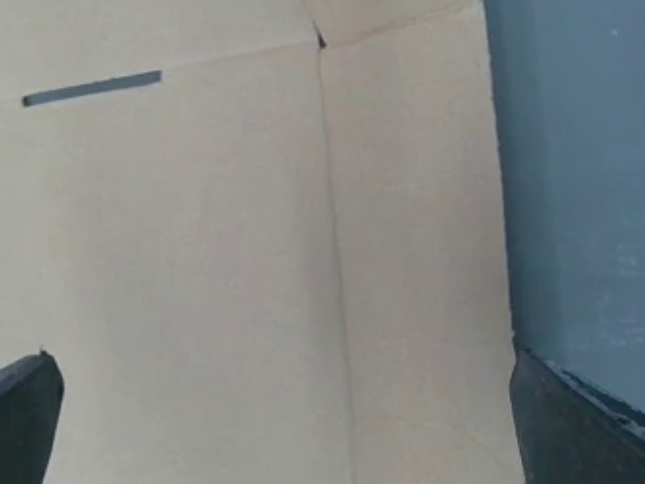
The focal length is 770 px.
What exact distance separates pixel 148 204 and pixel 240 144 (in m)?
0.042

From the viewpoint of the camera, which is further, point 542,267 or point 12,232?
point 12,232

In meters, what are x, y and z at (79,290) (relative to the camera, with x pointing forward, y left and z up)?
(0.287, 0.092, -0.019)

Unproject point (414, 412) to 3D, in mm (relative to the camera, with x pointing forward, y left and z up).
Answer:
(253, -30, -56)

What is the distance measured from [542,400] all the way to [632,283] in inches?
4.71

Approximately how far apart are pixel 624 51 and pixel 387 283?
0.103 m

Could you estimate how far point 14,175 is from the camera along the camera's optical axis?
296 mm

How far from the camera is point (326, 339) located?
262 millimetres

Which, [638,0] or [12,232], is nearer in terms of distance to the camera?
[638,0]

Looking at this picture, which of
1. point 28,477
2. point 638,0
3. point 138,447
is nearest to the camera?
point 28,477

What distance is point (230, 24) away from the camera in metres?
0.275

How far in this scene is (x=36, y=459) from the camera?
0.137 meters

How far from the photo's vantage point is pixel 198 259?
275mm

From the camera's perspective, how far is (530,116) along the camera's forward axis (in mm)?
247

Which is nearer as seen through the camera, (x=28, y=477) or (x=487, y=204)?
(x=28, y=477)

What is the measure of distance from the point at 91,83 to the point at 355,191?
0.363ft

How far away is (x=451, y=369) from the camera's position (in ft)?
0.822

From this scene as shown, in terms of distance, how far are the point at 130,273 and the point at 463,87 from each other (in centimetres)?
13.5

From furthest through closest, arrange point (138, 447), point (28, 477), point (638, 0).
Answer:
1. point (138, 447)
2. point (638, 0)
3. point (28, 477)

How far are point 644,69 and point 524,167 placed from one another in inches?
1.81

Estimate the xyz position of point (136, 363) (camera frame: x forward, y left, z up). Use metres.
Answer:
(0.280, 0.069, -0.045)

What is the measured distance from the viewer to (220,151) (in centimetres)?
27.4

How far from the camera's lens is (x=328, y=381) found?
0.857 feet
